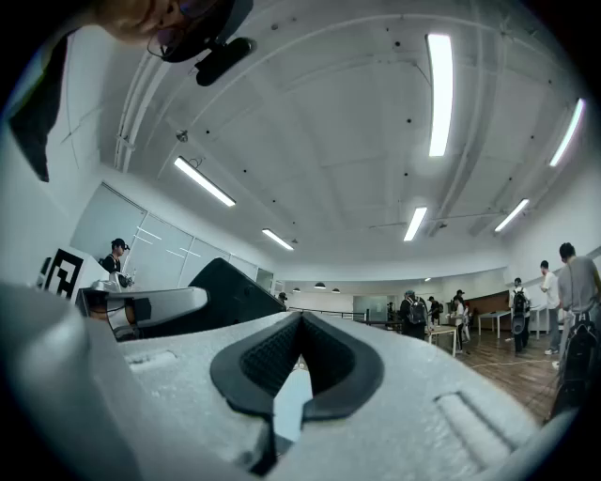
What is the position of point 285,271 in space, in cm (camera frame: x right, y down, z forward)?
(-58.8, 112.6, 508.9)

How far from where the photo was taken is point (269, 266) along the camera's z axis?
479.9 centimetres

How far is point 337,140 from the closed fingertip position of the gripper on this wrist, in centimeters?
254.5

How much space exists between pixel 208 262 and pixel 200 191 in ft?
5.503

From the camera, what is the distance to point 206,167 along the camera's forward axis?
252.3cm

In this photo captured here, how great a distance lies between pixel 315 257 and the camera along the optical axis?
4842 mm

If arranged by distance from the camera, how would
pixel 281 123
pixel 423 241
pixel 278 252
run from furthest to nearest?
pixel 278 252 → pixel 423 241 → pixel 281 123

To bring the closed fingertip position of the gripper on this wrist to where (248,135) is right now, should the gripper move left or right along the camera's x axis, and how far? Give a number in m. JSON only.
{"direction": "left", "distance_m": 0.902}

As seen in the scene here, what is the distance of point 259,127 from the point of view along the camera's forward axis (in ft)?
6.086

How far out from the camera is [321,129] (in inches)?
71.64

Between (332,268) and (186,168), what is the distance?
14.313 feet

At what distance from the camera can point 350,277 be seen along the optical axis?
13.399 ft

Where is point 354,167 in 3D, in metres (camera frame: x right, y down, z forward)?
(0.967, -1.358, 2.343)

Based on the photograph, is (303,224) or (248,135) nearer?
(248,135)

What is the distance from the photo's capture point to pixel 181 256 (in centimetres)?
238.7

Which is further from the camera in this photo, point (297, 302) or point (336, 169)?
point (297, 302)

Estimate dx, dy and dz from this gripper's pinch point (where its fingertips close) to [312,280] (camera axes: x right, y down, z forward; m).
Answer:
(0.346, 1.239, 4.448)

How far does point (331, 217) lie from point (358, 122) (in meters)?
2.439

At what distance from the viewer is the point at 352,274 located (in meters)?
4.097

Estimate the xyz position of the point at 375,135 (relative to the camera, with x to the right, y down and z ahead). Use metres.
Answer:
(1.122, -1.620, 1.725)

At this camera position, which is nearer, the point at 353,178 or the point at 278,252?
the point at 353,178

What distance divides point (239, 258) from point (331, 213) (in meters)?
2.824

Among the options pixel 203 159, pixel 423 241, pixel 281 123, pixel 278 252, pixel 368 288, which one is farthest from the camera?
pixel 368 288

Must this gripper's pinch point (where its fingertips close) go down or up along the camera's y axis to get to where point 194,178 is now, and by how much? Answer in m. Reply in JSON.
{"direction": "up", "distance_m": 1.006}

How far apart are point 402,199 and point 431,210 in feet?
3.078

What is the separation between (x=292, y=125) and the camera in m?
1.812

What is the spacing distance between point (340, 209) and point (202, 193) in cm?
338.9
